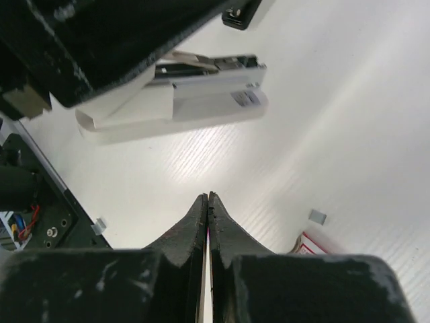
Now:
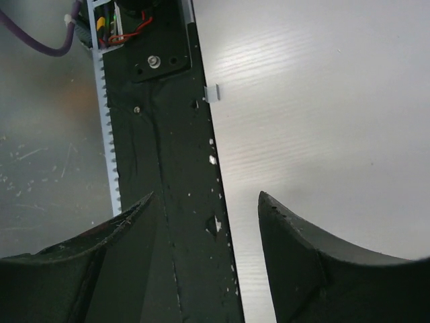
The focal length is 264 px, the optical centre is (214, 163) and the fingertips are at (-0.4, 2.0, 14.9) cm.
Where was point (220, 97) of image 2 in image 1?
[105, 225]
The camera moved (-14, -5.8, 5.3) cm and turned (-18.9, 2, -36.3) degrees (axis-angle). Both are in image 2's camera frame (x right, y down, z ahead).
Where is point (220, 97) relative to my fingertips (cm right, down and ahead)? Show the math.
In image 1: (105, 225)
Lens distortion: small
With the camera's turn undone = (105, 225) rotated by (18.9, -2, 36.3) degrees = (103, 61)
Shift in x = 103 - 220 = -117 px
Pixels from centre = 103 - 214 = -111 px
Depth = (focal length · move right - pixels from centre · move ahead) / shift = (264 · (-14) - (-111) · 5.3) / (-117) = (-3696 - (-588.3)) / (-117) = -3107.7 / (-117) = 26.6 cm
Right of the camera = (x - centre x) · depth / focal length = (220 - 214) · 26.6 / 264 = 0.6 cm
Down from the camera = (y - centre y) · depth / focal length = (97 - 163) · 26.6 / 264 = -6.7 cm
From the fingertips = (right, down, depth) - fingertips = (0.6, -6.7, 26.6) - (-0.4, 2.0, 14.9) = (1.0, -8.7, 11.7) cm
Between the fingers? no
